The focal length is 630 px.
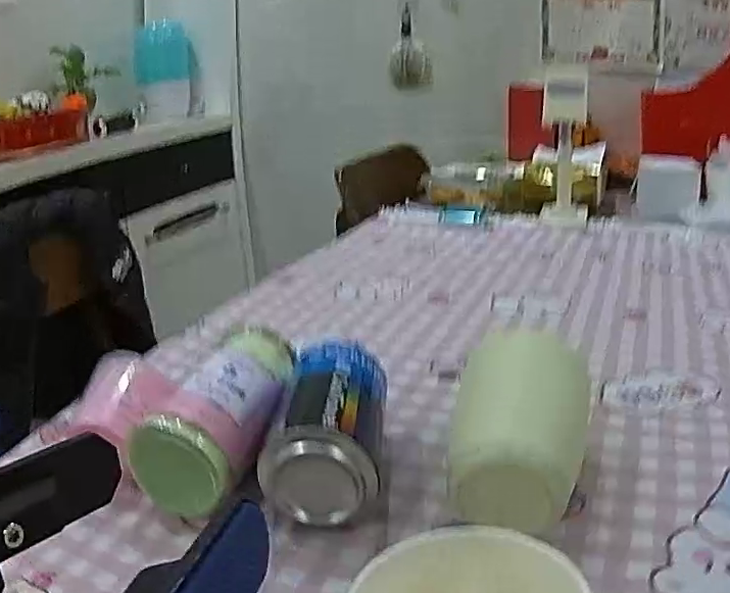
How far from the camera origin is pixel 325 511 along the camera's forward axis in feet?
1.055

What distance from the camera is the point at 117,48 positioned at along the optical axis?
164.6 cm

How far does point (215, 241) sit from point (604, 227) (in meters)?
1.126

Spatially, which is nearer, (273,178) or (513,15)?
(513,15)

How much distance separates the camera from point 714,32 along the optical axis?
3.701ft

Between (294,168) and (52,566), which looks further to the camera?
(294,168)

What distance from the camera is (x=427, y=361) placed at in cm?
51.9

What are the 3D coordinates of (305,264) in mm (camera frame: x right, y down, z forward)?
(-75, -40, 791)

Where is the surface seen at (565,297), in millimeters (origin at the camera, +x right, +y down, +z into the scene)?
(206, 0, 630)

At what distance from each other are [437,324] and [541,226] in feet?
1.242

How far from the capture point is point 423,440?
0.411 m

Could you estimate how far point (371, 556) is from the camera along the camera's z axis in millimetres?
311

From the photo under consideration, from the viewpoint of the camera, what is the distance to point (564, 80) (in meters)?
0.863

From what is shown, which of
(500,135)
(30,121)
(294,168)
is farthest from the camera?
(294,168)

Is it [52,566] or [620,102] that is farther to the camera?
[620,102]

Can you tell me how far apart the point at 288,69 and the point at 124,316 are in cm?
81.0

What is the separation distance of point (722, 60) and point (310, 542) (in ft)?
4.289

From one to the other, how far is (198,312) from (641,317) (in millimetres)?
1304

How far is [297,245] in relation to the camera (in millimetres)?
1762

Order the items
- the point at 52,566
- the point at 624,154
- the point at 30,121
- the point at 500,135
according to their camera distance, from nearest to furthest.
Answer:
the point at 52,566, the point at 30,121, the point at 624,154, the point at 500,135

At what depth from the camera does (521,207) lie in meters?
1.019

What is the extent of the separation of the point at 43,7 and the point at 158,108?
451mm

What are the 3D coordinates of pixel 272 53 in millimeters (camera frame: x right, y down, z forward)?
(-272, -648, 1609)
